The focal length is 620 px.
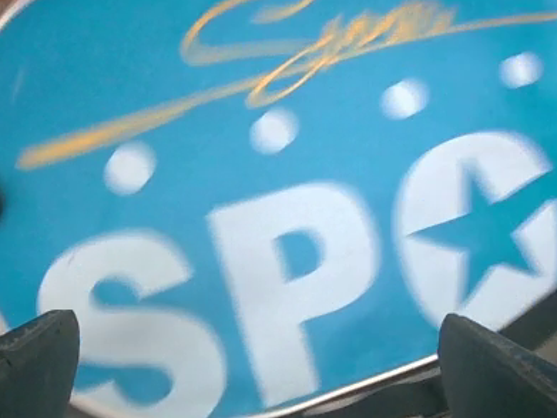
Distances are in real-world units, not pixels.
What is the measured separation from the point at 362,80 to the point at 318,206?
0.065 meters

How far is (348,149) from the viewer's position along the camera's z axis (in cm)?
30.3

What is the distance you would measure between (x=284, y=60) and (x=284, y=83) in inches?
0.43

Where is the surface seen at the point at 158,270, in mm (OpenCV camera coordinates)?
(-56, 29, 288)

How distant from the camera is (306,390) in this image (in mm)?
298

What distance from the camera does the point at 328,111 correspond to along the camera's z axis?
11.91 inches

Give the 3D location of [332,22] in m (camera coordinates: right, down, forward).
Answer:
(0.026, -0.090, 0.307)

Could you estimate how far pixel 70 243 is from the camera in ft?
0.932

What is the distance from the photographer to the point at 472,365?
0.417 feet

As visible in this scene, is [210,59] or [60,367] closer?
[60,367]

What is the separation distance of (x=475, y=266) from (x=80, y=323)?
195 mm

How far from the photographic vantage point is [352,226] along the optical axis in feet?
0.988

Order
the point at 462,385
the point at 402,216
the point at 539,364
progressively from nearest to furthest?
the point at 539,364
the point at 462,385
the point at 402,216

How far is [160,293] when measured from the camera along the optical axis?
0.946 ft

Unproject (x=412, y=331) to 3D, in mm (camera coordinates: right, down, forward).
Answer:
(66, 61, 304)

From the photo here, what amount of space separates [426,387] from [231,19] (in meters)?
0.205

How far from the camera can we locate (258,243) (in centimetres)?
29.5

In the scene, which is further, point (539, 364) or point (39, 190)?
point (39, 190)

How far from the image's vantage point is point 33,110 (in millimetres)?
288

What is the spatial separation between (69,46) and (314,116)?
0.120 metres

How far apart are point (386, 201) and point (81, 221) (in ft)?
0.477

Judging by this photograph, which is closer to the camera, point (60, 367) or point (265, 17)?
point (60, 367)

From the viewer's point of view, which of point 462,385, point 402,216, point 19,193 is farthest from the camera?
point 402,216
